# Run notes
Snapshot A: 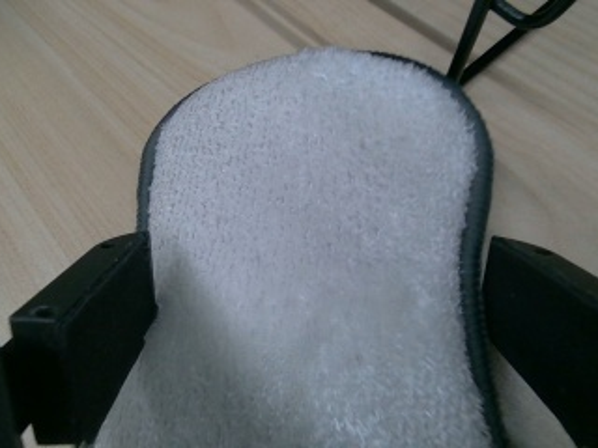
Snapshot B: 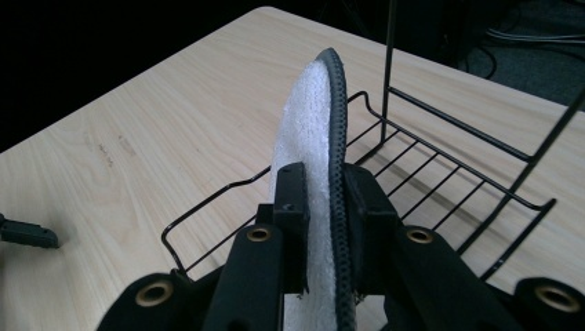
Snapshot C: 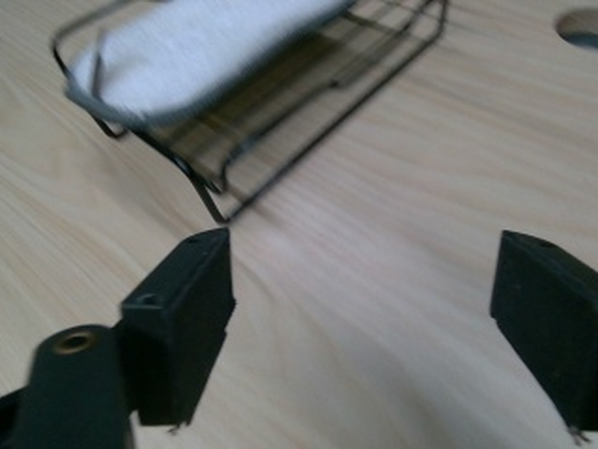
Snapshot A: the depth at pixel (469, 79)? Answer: Roughly 13.7 centimetres
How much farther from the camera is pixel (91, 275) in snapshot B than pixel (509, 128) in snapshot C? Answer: 3.9 centimetres
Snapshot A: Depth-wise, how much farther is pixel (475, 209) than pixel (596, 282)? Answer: Roughly 2.5 centimetres
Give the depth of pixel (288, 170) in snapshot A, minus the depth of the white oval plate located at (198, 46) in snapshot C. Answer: -9.1 centimetres
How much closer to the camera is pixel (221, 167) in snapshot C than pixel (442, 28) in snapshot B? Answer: 84.6 centimetres
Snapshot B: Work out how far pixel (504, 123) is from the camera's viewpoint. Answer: Roughly 26.4 centimetres
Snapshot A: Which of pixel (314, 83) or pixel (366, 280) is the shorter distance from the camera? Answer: Pixel (366, 280)
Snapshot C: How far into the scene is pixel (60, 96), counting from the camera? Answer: Roughly 28.9 centimetres
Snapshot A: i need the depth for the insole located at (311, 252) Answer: Roughly 9.3 centimetres
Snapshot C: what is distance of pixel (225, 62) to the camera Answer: Roughly 18.7 centimetres
